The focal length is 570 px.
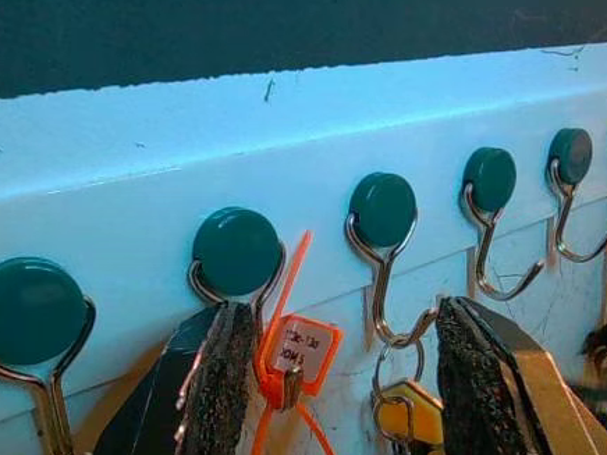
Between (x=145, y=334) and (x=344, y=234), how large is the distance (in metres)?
0.045

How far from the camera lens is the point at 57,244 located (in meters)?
0.082

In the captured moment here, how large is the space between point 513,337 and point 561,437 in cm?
2.0

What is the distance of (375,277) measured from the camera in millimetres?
121

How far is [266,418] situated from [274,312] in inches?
0.75

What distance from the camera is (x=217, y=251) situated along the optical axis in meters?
0.094

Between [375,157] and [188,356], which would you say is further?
[375,157]

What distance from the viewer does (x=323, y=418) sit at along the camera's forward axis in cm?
12.0

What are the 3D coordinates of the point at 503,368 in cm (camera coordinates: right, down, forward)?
(2.8, 2.0, 8.1)

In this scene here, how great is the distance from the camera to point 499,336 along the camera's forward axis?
88mm

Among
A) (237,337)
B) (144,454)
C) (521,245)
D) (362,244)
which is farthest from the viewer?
(521,245)

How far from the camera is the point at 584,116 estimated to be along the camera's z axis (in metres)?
0.160

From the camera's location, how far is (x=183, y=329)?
0.298 ft

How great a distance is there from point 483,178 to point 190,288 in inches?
2.95

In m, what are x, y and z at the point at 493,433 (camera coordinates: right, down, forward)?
(0.026, 0.028, 0.077)

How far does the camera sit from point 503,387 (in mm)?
79

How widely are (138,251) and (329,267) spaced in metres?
0.040

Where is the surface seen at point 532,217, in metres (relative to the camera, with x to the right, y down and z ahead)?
(0.061, -0.002, 0.154)

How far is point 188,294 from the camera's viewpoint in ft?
0.311

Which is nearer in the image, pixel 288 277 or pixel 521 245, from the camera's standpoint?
pixel 288 277

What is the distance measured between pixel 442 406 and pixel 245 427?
0.039 meters

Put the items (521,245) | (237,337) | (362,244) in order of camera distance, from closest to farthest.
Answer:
(237,337) < (362,244) < (521,245)
